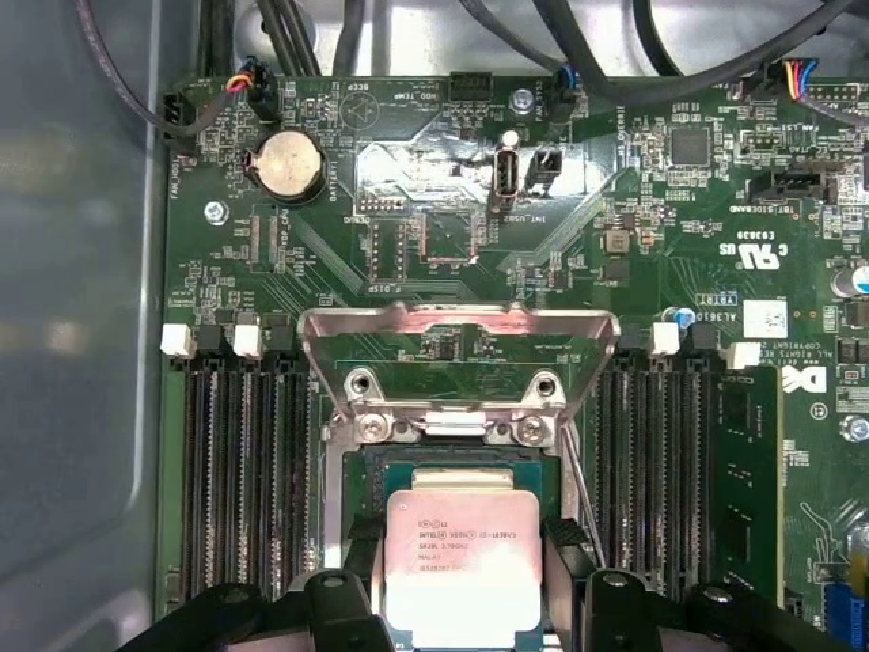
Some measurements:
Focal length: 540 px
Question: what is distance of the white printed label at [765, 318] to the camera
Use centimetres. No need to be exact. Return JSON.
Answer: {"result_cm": 16}

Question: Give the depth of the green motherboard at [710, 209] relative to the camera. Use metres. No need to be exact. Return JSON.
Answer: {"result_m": 0.17}

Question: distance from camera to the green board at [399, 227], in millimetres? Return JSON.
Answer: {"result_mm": 167}

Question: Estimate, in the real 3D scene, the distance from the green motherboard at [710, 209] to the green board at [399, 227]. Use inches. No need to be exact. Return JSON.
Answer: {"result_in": 4}

